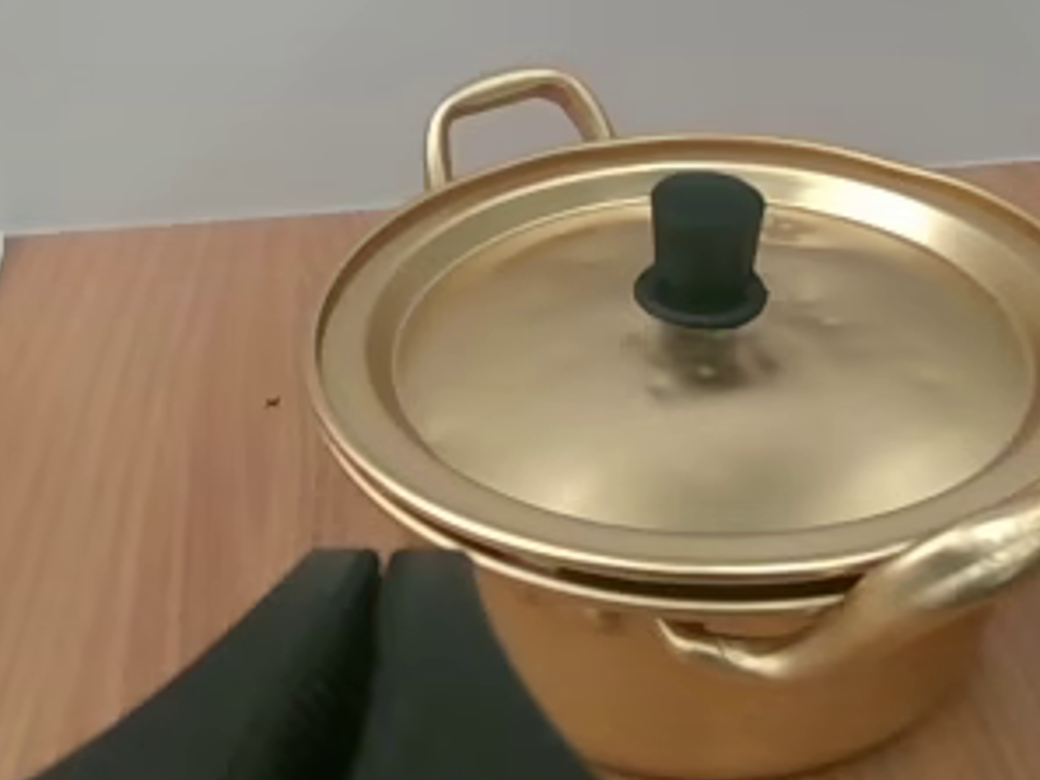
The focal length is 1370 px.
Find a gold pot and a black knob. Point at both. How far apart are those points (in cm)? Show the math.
Gold pot: pixel (744, 410), depth: about 25.8 cm
Black knob: pixel (705, 288), depth: about 27.7 cm
Offset in the image plane: about 2.3 cm
Depth offset = 27.7 - 25.8 = 1.9 cm
Distance = sqrt(offset in the image plane^2 + depth offset^2) = sqrt(2.3^2 + 1.9^2) = 3.0 cm
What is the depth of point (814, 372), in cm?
26.8
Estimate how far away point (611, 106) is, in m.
0.487
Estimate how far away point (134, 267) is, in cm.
46.9
